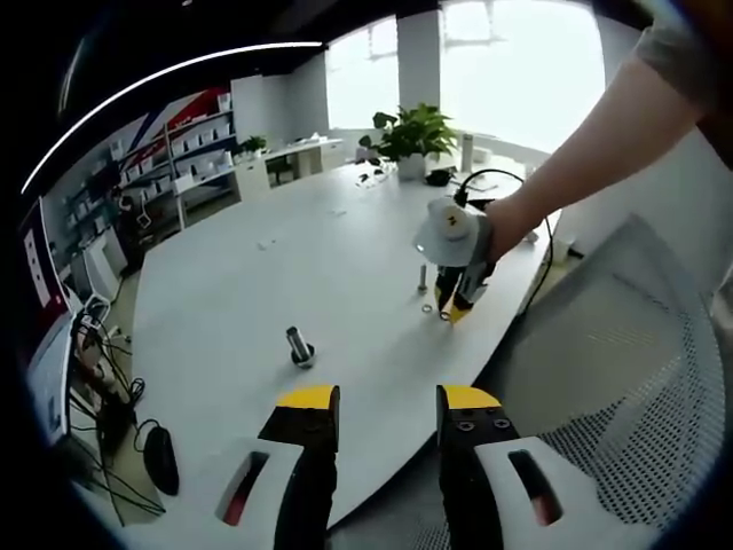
The surface at (272, 289) has a depth from the camera of 46.4 cm.
The estimated depth of the surface at (397, 433) from the camera is 24.3 cm.
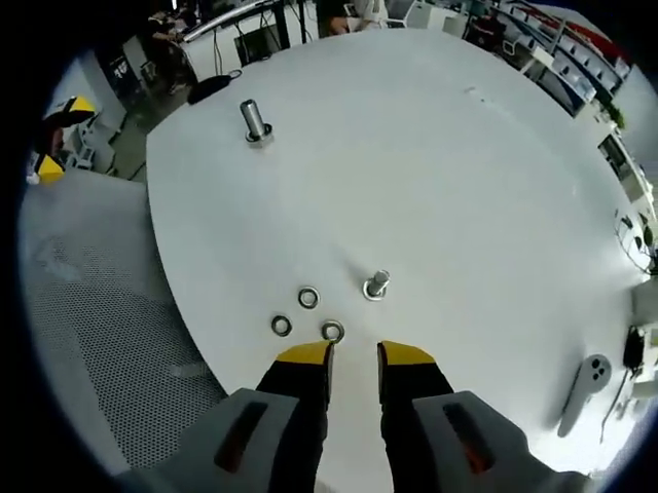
The surface at (523, 189) has a depth from the camera of 22.3 cm.
The estimated depth of the surface at (447, 190) from the camera is 22.0 cm.
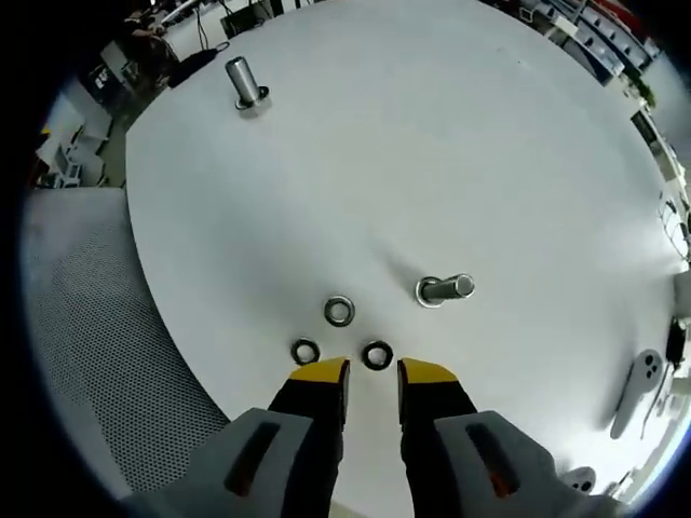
The surface at (482, 246) has a depth from the camera of 14.7 cm.
The estimated depth of the surface at (376, 70) from the camera is 18.7 cm.
